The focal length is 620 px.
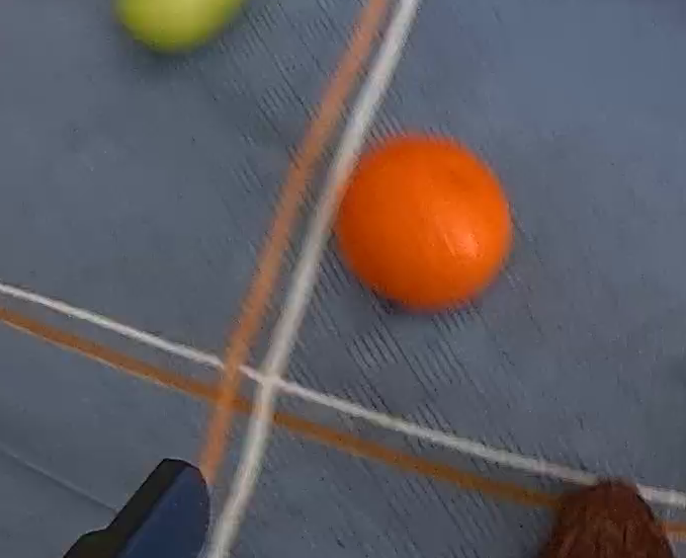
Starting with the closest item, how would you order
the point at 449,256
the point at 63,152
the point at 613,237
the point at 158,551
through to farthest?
the point at 158,551 → the point at 449,256 → the point at 613,237 → the point at 63,152

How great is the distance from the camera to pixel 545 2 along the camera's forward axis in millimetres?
172

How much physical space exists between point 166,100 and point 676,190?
0.485 feet

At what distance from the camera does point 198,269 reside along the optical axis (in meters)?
0.156

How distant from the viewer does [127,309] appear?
0.154 m

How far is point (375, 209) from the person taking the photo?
12.8cm

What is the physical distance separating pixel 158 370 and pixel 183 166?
5.5 cm

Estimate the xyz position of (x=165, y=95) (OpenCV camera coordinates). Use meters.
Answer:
(-0.054, -0.053, 0.174)

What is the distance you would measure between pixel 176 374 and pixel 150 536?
0.064 meters

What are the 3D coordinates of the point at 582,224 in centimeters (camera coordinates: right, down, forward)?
(6.1, -1.4, 15.1)

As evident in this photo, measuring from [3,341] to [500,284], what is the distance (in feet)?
0.443

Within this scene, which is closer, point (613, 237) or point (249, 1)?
point (613, 237)

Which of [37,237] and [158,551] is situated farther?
[37,237]

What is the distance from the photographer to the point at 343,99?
0.168m

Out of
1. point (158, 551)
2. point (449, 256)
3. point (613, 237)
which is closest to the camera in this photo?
point (158, 551)

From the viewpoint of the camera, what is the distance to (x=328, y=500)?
0.446 feet

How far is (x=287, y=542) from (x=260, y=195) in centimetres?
8.6

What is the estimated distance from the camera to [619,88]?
16.1 cm

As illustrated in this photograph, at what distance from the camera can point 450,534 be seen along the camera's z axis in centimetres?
13.1

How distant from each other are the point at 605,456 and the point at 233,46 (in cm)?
15.5

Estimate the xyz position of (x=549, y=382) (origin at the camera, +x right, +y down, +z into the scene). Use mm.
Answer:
(49, 25, 140)

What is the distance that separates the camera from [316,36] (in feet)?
0.582

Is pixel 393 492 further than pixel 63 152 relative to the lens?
No
